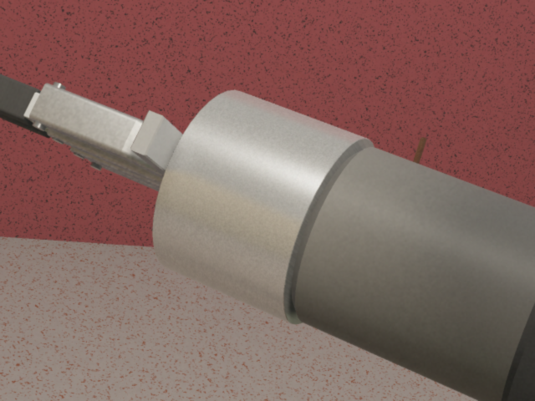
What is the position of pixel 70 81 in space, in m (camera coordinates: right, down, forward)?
(-0.480, -0.290, 2.768)

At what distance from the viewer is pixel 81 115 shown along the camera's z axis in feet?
1.254

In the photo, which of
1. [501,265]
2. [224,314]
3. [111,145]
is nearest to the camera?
[501,265]

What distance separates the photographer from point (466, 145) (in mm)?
3188

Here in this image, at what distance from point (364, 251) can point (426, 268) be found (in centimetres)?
2.0

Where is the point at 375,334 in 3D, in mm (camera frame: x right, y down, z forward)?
(33, 41, 348)

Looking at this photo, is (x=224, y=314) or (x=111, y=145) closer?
(x=111, y=145)

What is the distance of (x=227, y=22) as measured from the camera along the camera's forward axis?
9.226ft

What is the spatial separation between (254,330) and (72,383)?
53.7cm

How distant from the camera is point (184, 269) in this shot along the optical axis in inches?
14.88

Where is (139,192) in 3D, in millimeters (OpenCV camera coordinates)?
(-335, -21, 2964)

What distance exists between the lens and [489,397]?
340 millimetres

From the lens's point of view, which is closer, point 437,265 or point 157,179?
point 437,265

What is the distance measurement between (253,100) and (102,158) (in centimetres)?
5.9

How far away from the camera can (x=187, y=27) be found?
2.790m

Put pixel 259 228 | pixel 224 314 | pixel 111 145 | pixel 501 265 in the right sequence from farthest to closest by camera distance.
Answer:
pixel 224 314 → pixel 111 145 → pixel 259 228 → pixel 501 265

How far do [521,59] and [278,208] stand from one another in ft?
9.408

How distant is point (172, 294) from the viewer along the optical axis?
2.852 m

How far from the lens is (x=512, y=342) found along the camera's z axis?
1.066 ft

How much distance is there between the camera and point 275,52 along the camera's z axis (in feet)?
9.472

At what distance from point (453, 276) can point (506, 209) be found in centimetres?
2.9

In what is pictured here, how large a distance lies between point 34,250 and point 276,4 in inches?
34.28
